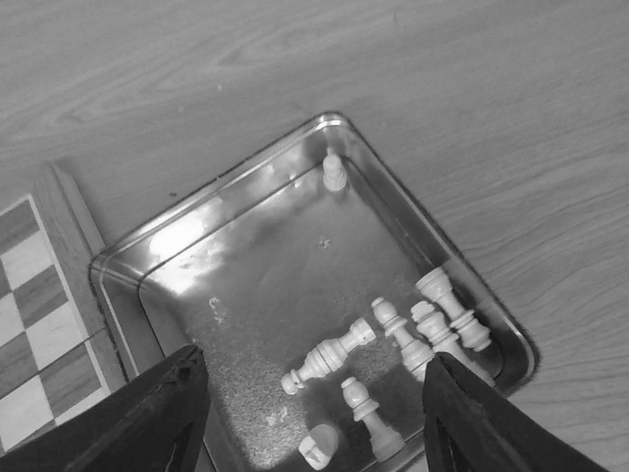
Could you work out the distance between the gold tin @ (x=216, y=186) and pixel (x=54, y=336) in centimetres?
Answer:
The direct distance between the gold tin @ (x=216, y=186) and pixel (x=54, y=336) works out to 13 cm.
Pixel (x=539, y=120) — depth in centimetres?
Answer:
Pixel (x=539, y=120) sits 26 cm from the camera.
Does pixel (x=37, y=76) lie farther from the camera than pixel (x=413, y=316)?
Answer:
Yes.
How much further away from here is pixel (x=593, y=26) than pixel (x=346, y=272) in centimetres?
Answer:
Pixel (x=593, y=26) is more remote from the camera than pixel (x=346, y=272) by 4 cm.
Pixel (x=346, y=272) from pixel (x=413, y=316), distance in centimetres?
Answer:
Taking depth into account, pixel (x=346, y=272) and pixel (x=413, y=316) are 5 cm apart.
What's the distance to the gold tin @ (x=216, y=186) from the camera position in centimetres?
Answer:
By my estimate, the gold tin @ (x=216, y=186) is 22 cm from the camera.
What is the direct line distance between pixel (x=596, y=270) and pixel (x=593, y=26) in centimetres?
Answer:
The estimated distance from pixel (x=593, y=26) to pixel (x=596, y=270) is 19 cm.
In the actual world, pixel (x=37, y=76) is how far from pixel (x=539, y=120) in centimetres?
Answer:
The actual distance between pixel (x=37, y=76) and pixel (x=539, y=120) is close to 41 cm.
